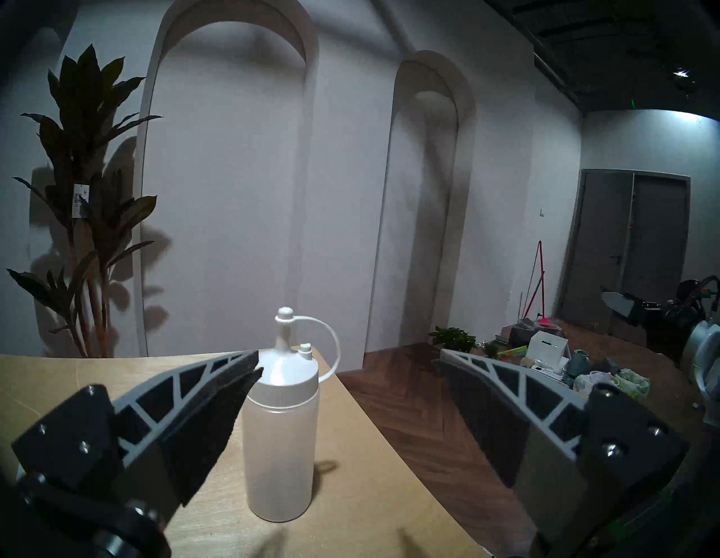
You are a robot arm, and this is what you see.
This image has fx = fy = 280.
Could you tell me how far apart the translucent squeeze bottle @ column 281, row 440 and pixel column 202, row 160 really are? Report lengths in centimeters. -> ~155.1 centimeters
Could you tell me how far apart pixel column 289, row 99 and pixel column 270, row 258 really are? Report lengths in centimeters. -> ~91.7 centimeters
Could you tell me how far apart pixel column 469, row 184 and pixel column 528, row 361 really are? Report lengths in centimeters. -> ~135.8 centimeters
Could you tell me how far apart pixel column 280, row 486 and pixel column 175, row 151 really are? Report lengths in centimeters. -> ~158.1 centimeters
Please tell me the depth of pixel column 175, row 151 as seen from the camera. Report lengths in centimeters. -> ~125.2 centimeters
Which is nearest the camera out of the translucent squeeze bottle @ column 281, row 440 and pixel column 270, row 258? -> the translucent squeeze bottle @ column 281, row 440
